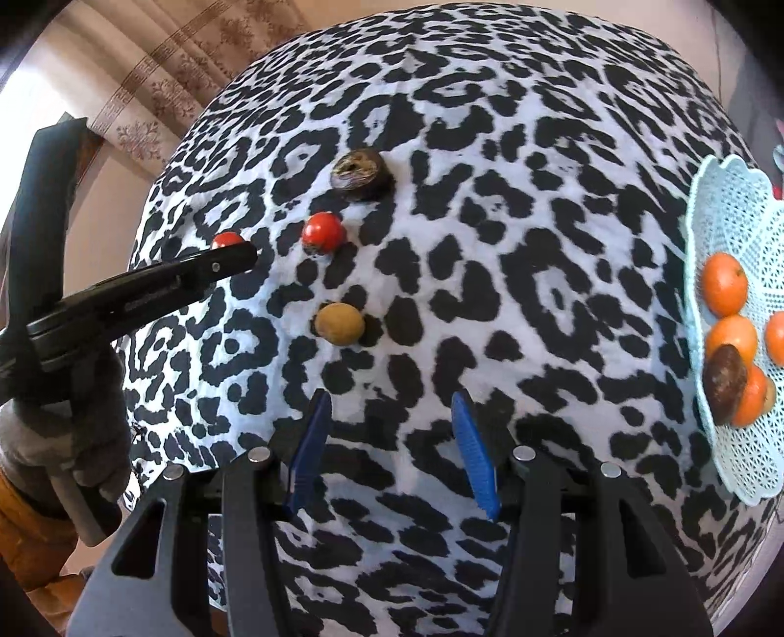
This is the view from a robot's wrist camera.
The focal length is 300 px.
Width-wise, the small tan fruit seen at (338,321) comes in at three centimetres.
